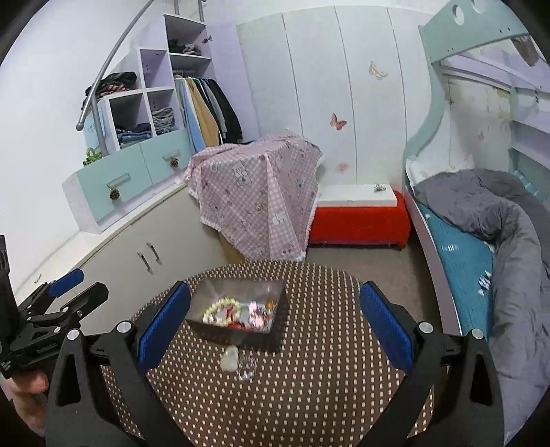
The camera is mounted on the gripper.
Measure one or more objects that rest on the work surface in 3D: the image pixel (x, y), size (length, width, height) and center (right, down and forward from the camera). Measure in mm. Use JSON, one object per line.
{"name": "gray plastic box", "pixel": [209, 291], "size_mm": [154, 101, 64], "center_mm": [-57, 145, 311]}

